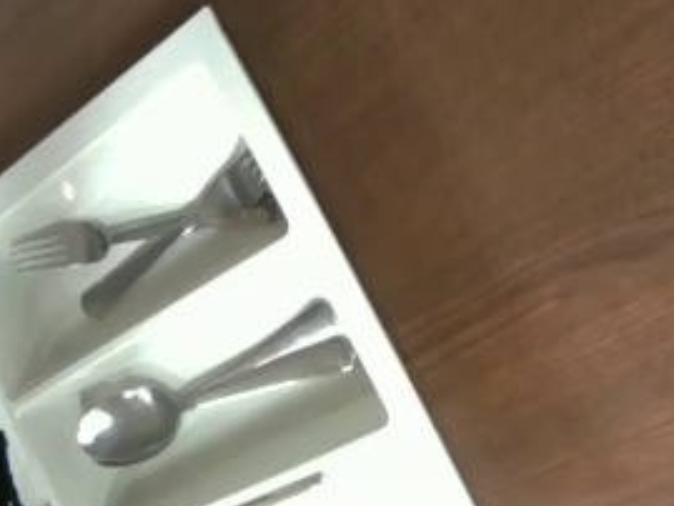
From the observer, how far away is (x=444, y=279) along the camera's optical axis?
0.412m

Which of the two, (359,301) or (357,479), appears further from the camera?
(357,479)

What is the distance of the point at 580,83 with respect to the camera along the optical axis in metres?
0.360

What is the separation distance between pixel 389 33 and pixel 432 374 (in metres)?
0.176

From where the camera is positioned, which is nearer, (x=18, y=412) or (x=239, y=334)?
(x=239, y=334)

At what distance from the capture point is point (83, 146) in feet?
1.453

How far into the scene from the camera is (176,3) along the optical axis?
457 mm

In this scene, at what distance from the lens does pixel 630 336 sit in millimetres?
373

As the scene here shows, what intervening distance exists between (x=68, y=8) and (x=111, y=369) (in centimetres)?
22.0

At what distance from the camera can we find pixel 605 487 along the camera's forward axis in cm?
39.4

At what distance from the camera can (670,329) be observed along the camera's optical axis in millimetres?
363

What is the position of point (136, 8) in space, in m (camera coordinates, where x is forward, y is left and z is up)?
(0.471, 0.116, 0.143)

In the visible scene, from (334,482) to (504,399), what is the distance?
0.116 metres

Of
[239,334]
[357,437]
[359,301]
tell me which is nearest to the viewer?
[359,301]

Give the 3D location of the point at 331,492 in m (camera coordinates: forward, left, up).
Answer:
(0.468, 0.002, -0.133)

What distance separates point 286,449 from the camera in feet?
1.467

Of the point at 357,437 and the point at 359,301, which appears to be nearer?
the point at 359,301

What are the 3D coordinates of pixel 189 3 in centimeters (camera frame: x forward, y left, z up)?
(45.3, 8.3, 14.0)

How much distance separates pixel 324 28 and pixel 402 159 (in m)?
0.079

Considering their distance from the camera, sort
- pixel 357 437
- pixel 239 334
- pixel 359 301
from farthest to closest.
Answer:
1. pixel 239 334
2. pixel 357 437
3. pixel 359 301

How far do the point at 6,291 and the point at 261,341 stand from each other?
0.179 meters

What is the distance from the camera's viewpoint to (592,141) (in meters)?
0.363

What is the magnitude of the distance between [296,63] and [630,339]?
0.218m
